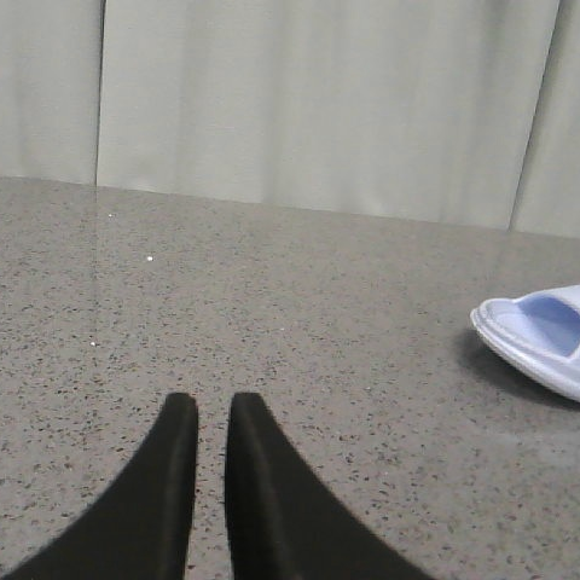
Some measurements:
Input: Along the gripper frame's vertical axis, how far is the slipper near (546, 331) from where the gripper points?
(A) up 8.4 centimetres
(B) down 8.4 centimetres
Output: B
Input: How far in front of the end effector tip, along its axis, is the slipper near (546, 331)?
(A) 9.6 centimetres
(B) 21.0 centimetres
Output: B
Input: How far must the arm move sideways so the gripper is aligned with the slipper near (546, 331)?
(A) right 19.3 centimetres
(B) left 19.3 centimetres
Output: A
